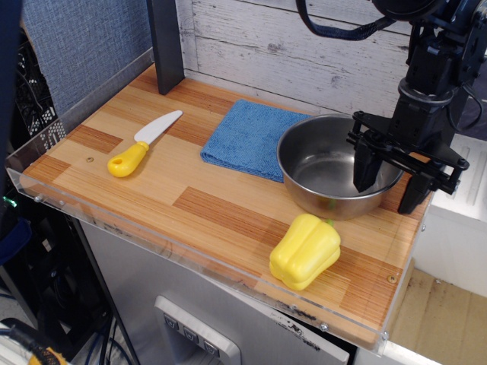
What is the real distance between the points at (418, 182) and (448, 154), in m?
0.031
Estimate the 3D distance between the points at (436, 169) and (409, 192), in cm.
3.0
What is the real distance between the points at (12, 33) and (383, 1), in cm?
21.0
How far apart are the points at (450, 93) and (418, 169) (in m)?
0.065
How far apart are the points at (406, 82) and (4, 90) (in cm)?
30.0
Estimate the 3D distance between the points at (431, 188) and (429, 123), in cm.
5.9
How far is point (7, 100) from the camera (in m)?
0.125
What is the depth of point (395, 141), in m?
0.377
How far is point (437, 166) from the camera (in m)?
0.372
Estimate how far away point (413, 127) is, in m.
0.362
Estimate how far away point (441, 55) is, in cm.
32.4
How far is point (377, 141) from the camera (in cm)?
40.6
